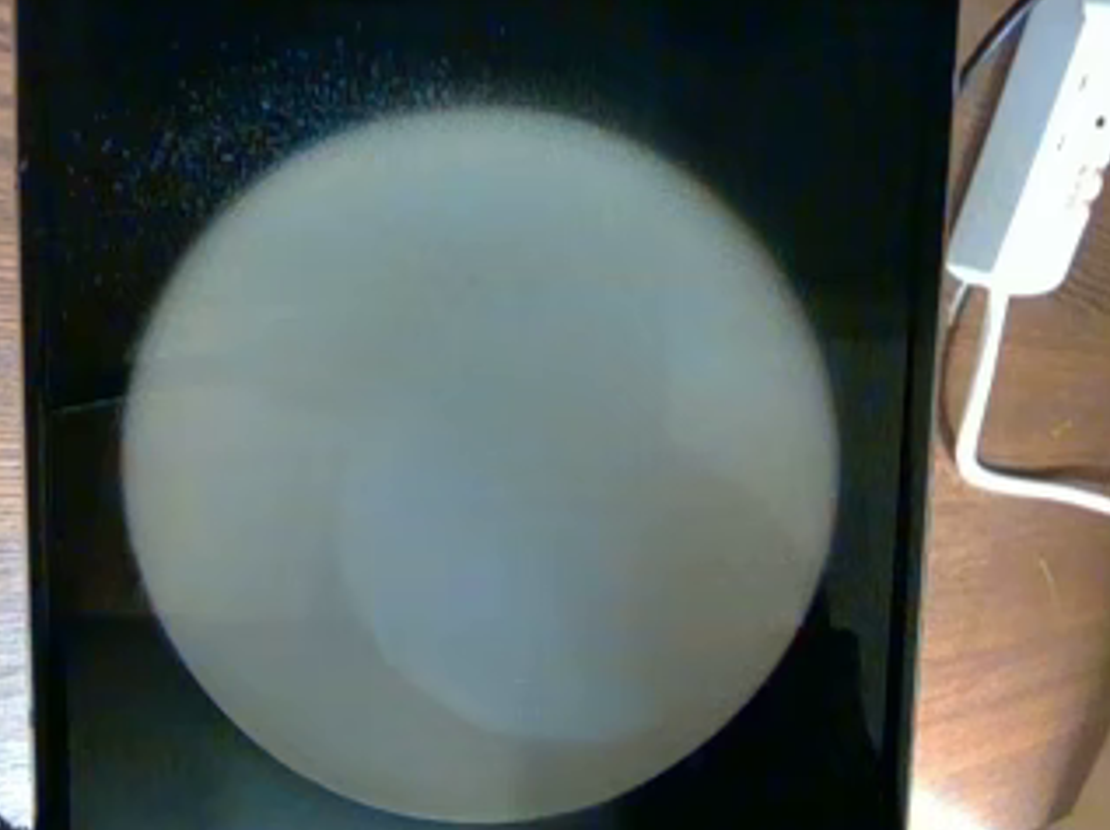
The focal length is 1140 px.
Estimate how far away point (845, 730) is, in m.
0.09
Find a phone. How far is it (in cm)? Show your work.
Position in the image: (488, 513)
Edges: (33, 511), (922, 511)
Apparent size = 922 − 33 = 889 px
True size ≈ 7.1 cm
Distance from the camera = focal length × true size ÷ apparent size = 1140 × 7.1 ÷ 889 = 9.1 cm
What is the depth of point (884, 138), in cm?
8.7
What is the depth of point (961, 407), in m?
0.52
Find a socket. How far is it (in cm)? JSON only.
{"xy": [1076, 110], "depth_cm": 43.7}
